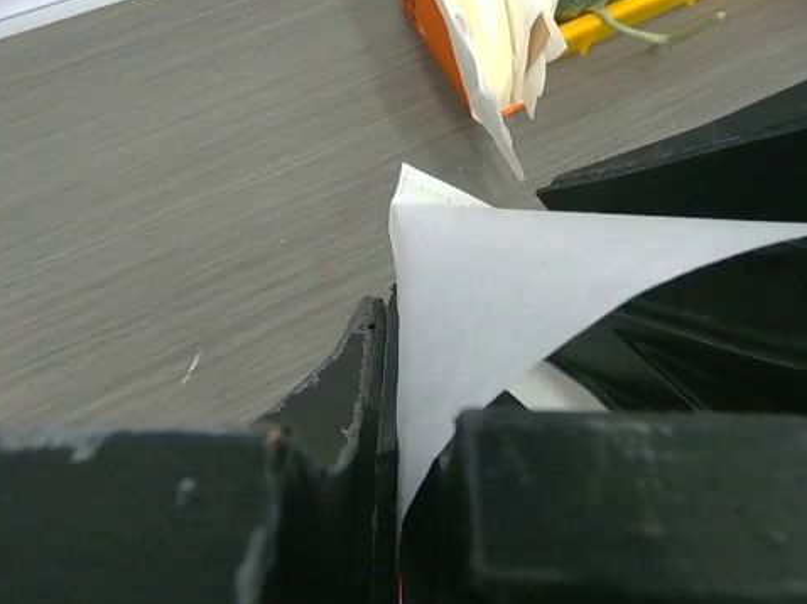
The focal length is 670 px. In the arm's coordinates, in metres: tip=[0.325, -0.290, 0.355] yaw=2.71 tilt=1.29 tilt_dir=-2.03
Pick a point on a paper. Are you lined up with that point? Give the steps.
Paper: at (500, 285)
Spot straight below the gripper: (401, 319)
Gap right in the image: about 0.013 m
Gap up in the image: about -0.008 m, ignoring height (the point only appears above the landing spot because of the viewpoint)
Image right, in the arm's axes = (cos(yaw), sin(yaw)) = (cos(2.71), sin(2.71)) = (-0.908, 0.418)
Image up, in the arm's axes = (-sin(yaw), cos(yaw)) = (-0.418, -0.908)
Move = gap right * image right + gap up * image up = 0.013 * (-0.908, 0.418) + (-0.008) * (-0.418, -0.908) = (-0.008, 0.013) m
New position = tip + move = (0.325, -0.290) + (-0.008, 0.013) = (0.317, -0.277) m
Length of the move = sqrt((-0.008)^2 + 0.013^2) = 0.015 m
Lined up (within 0.02 m)? 0.015 < 0.02, so yes
